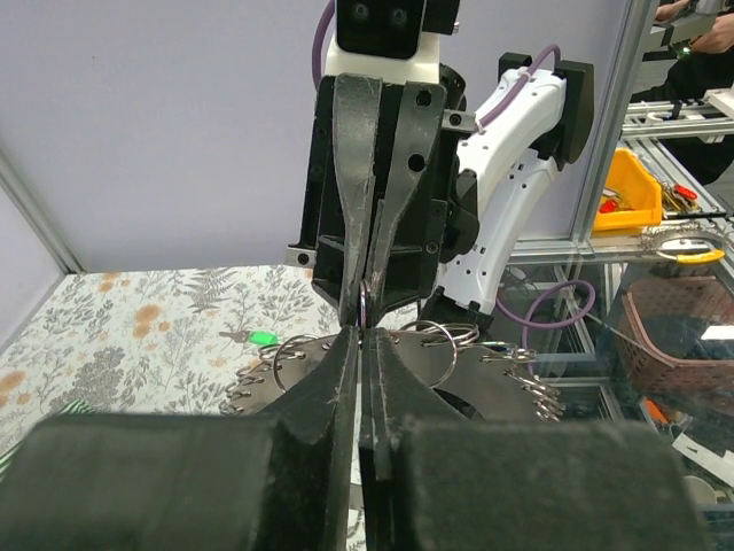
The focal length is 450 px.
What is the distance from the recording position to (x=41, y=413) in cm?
64.9

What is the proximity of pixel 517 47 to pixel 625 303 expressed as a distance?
1.732 feet

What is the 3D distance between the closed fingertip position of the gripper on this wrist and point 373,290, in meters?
0.02

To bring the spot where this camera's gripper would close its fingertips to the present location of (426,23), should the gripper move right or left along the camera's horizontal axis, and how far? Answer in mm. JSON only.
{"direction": "right", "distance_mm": 30}

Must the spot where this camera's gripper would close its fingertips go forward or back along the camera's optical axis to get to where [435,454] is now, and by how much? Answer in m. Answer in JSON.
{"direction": "back", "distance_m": 0.117}

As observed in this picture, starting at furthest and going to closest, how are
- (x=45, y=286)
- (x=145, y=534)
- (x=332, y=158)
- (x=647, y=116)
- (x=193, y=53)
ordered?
(x=647, y=116) → (x=45, y=286) → (x=193, y=53) → (x=332, y=158) → (x=145, y=534)

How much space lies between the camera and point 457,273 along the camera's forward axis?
53.3 cm

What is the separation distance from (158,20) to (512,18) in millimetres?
499

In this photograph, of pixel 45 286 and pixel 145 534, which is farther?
pixel 45 286

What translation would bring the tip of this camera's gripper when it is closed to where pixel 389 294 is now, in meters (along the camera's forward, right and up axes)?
(0.060, 0.013, 0.013)

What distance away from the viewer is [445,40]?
628mm

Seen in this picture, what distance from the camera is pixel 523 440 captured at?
0.107ft

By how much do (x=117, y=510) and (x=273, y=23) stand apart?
0.72 m

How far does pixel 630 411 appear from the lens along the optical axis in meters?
0.90

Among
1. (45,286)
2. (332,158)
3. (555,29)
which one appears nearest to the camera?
(332,158)

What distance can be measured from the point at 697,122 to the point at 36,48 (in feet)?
4.58

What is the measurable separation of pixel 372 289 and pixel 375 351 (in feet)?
0.14

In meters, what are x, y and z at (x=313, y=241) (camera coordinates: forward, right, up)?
(0.228, -0.029, 0.020)

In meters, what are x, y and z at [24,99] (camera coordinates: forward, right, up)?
(0.712, -0.558, 0.294)

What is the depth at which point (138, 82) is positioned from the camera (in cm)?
69.0

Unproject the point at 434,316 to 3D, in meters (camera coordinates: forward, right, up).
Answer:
(0.535, 0.077, -0.041)

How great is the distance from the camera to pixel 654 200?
79.2cm

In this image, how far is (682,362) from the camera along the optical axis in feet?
2.49

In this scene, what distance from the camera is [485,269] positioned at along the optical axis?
0.52m

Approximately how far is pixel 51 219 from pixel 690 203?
125.9cm

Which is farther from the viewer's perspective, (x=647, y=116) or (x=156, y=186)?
(x=647, y=116)

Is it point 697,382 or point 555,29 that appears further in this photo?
point 697,382
